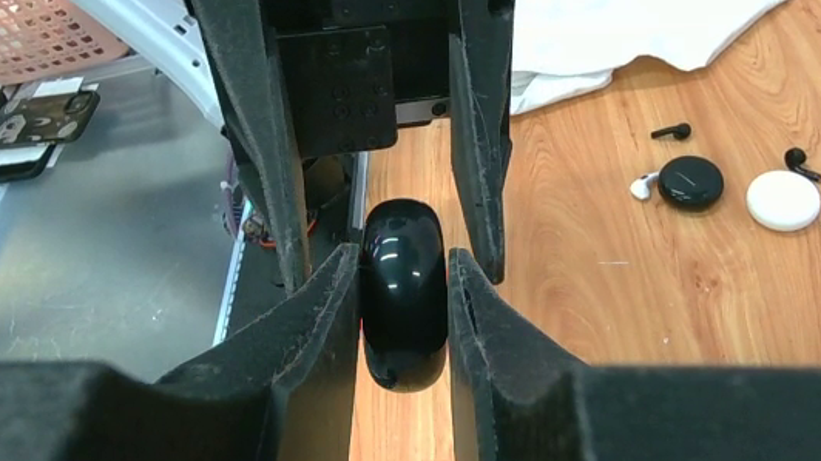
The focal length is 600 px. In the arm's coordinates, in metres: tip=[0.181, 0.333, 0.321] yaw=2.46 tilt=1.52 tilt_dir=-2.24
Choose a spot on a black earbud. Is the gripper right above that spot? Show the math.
Black earbud: pixel (795, 158)
Where the gripper would land: (406, 263)
Offset right in the picture ≈ 0.233 m
Offset up in the picture ≈ 0.227 m
Picture right, in the arm's axes = (cos(yaw), sin(yaw)) = (cos(2.46), sin(2.46)) = (-0.777, 0.630)
Picture up, in the arm's axes = (-sin(yaw), cos(yaw)) = (-0.630, -0.777)
Move = offset right * picture right + offset up * picture up = 0.233 * (-0.777, 0.630) + 0.227 * (-0.630, -0.777) = (-0.324, -0.030) m
Target = tip + move = (0.181, 0.333) + (-0.324, -0.030) = (-0.143, 0.303) m
Length of the move = sqrt((-0.324)^2 + (-0.030)^2) = 0.325 m
Lined up (within 0.02 m)? 0.325 >= 0.02, so no
